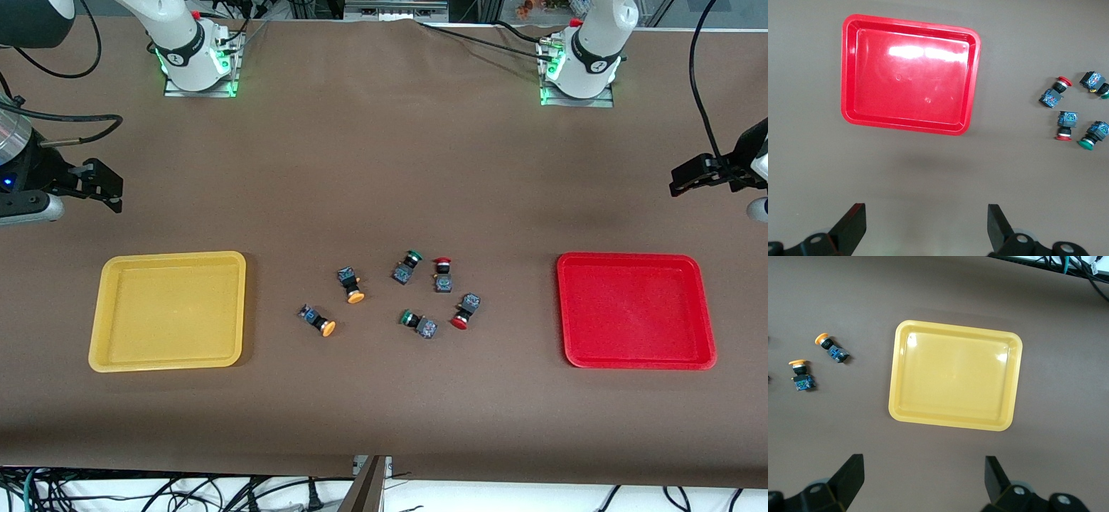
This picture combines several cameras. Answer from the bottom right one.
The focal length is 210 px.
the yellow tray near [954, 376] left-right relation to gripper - right
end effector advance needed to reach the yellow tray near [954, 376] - 41cm
